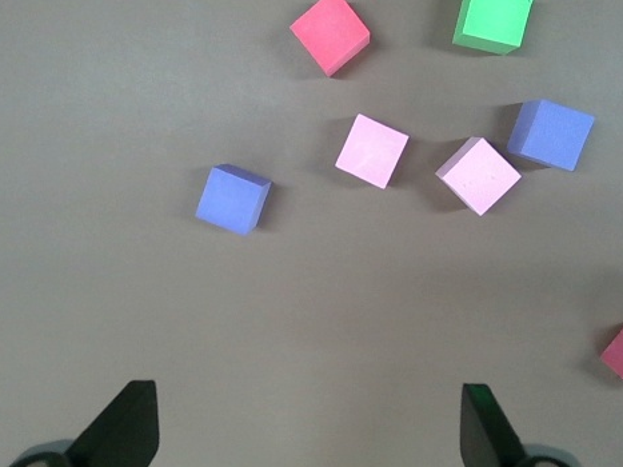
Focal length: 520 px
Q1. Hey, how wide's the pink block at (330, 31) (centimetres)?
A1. 6.0 cm

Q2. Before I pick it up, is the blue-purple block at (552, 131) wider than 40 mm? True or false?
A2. true

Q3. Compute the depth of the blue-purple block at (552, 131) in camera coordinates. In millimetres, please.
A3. 543 mm

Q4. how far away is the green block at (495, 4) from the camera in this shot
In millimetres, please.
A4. 526 mm

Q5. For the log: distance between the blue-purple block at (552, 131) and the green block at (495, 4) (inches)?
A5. 5.7 in

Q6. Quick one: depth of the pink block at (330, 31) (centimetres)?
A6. 53.7 cm

